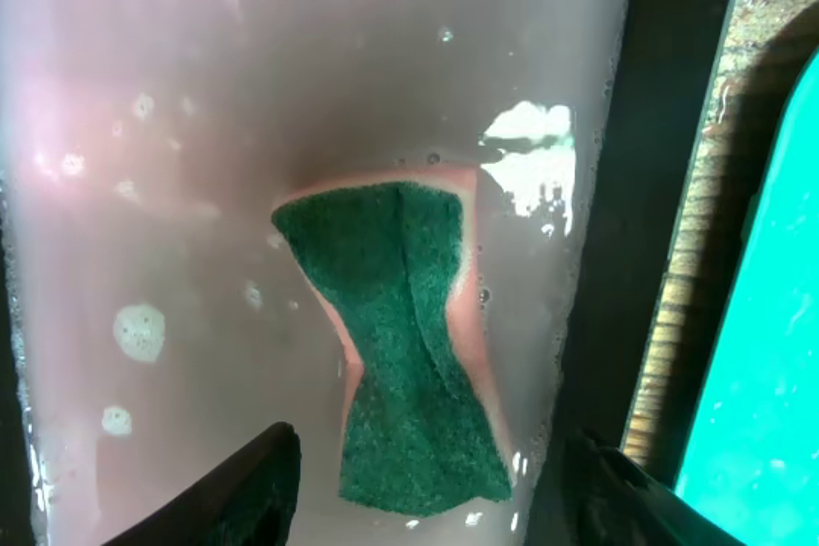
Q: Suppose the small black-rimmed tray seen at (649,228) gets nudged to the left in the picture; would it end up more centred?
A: yes
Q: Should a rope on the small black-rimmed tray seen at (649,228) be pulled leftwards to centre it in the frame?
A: yes
